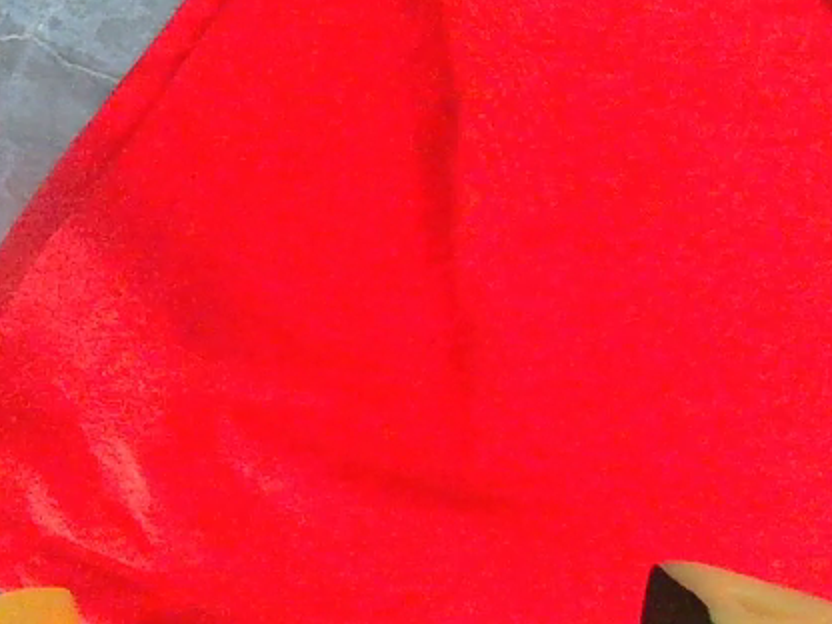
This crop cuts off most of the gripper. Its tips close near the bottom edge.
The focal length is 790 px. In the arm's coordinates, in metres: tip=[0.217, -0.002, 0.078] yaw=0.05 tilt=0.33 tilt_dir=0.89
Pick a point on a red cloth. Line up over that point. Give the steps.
Red cloth: pixel (525, 243)
Spot straight below the gripper: (285, 419)
Offset right in the image ≈ 0.050 m
Offset up in the image ≈ 0.034 m
Image right, in the arm's axes = (cos(yaw), sin(yaw)) = (cos(0.05), sin(0.05)) = (0.999, 0.050)
Image up, in the arm's axes = (-sin(yaw), cos(yaw)) = (-0.050, 0.999)
Move = offset right * image right + offset up * image up = 0.050 * (0.999, 0.050) + 0.034 * (-0.050, 0.999) = (0.048, 0.036) m
Target = tip + move = (0.217, -0.002) + (0.048, 0.036) = (0.265, 0.034) m
Length of the move = sqrt(0.048^2 + 0.036^2) = 0.060 m
Lined up to begin with (within 0.02 m)? 0.060 >= 0.02, so no
